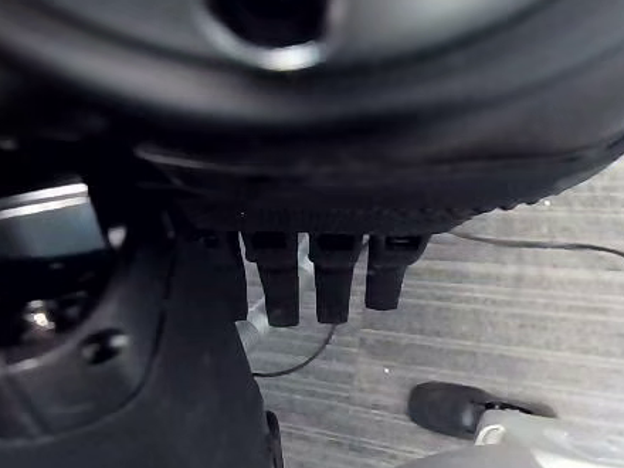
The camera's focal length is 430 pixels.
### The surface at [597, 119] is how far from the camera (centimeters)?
It's about 6 cm away.

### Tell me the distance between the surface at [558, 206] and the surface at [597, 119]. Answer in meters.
Close to 0.60 m.

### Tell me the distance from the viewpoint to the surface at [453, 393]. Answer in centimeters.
Close to 54 cm.

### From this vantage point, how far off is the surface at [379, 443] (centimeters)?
It's about 59 cm away.

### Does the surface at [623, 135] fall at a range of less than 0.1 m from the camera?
Yep

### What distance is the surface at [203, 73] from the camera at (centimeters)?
I'd estimate 5 cm.

